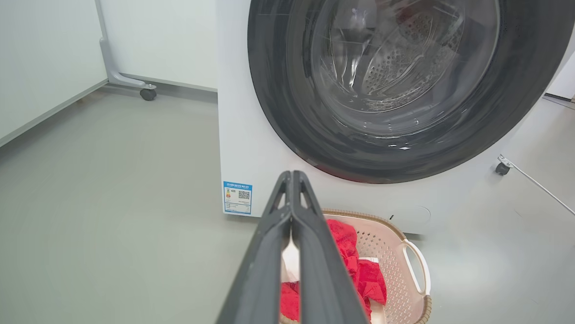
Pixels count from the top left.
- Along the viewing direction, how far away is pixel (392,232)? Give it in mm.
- About 518 millimetres from the camera.
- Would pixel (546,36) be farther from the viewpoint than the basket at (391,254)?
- No
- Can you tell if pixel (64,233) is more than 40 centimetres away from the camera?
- Yes
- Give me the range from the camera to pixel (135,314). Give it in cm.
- Around 44.5 centimetres.
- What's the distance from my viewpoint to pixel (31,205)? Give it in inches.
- Its depth is about 23.2 inches.
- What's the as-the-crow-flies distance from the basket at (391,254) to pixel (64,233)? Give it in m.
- Somewhere around 0.780 metres.
